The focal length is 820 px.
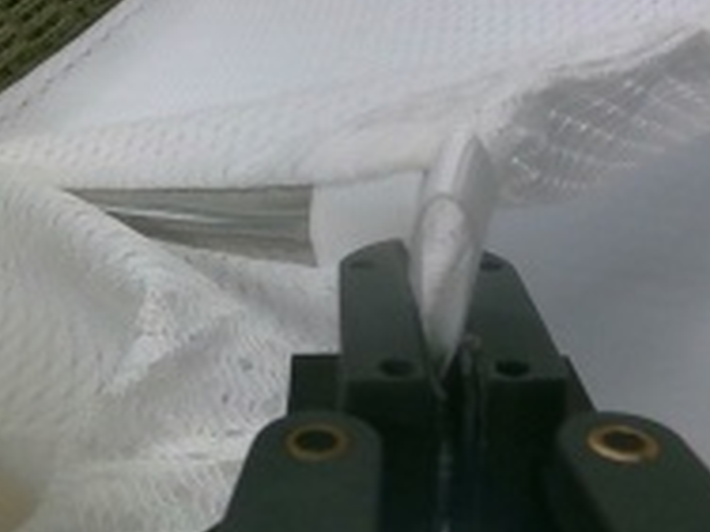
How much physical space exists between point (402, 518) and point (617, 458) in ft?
0.077

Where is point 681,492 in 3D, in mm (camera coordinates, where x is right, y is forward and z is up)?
(26, 65, -18)

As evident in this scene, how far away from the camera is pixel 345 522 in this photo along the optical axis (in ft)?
0.202

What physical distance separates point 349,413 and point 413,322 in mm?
14

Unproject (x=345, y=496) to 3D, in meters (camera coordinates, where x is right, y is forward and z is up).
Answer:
(-0.001, 0.065, -0.018)

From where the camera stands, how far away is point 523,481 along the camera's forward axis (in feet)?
0.262

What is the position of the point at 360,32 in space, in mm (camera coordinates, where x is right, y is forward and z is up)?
(2, 341, 98)

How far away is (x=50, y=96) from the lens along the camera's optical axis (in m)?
0.408

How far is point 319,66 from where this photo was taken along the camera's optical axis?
33.4 centimetres

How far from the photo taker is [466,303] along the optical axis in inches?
3.78

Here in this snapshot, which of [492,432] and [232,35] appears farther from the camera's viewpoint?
[232,35]

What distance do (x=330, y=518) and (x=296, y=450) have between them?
10mm

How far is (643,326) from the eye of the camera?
0.198 m

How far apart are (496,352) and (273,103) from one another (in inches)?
10.13

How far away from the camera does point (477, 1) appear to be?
1.058ft

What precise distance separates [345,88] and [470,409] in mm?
246

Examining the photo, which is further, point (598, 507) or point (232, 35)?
point (232, 35)

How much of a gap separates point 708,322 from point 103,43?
1.149 feet

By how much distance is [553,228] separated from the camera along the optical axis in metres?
0.229

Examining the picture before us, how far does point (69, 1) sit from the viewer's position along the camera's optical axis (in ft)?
1.461
